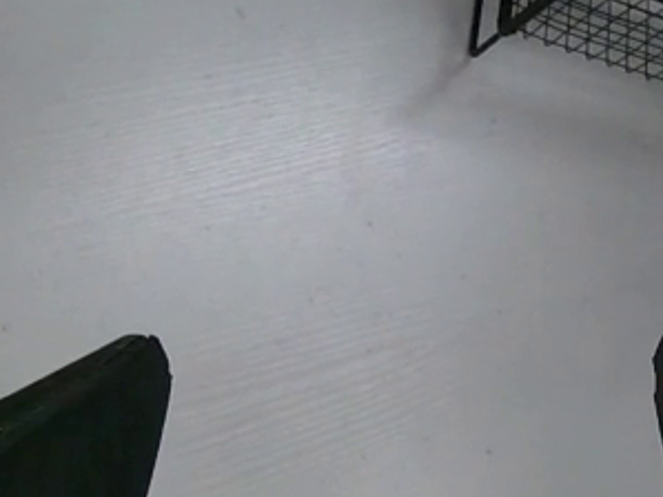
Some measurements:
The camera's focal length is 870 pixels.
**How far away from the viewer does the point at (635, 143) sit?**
0.499 meters

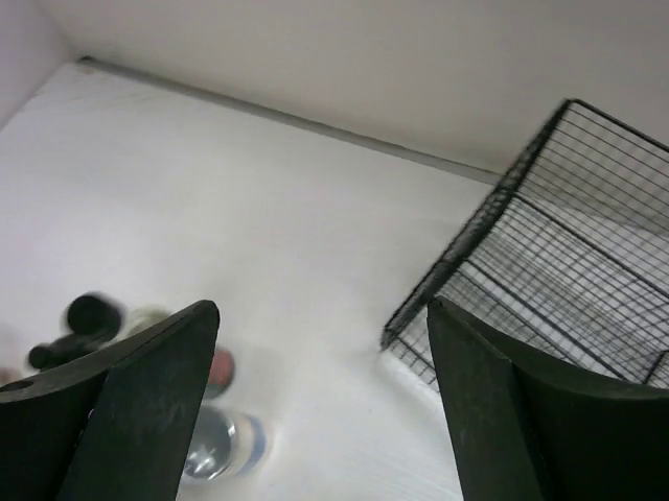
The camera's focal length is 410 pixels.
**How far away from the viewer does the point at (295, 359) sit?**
0.496 meters

